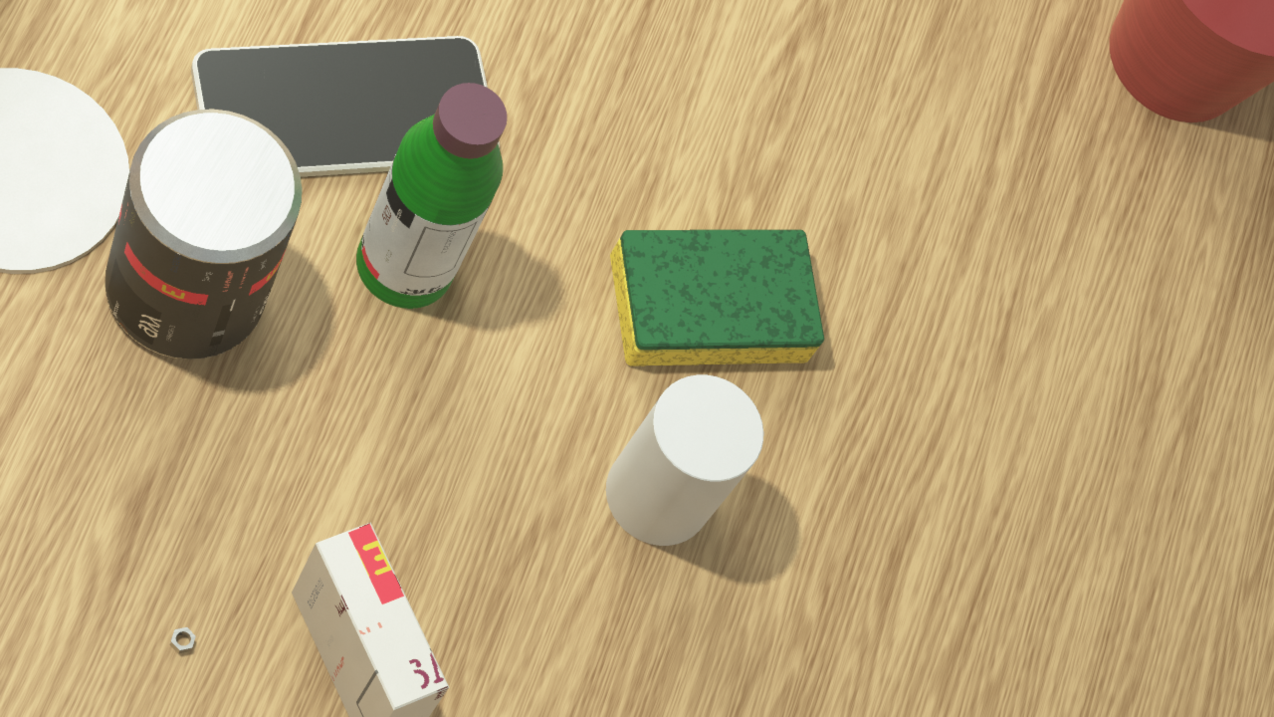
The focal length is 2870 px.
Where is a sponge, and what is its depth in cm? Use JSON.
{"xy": [716, 297], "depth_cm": 136.9}
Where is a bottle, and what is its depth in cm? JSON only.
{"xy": [434, 199], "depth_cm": 125.7}
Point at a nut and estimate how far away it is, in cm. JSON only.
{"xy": [187, 634], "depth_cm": 125.5}
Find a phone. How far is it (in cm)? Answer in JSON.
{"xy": [336, 94], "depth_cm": 137.9}
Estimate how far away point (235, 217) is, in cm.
122.4
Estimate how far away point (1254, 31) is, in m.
1.428
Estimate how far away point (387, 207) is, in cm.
129.0
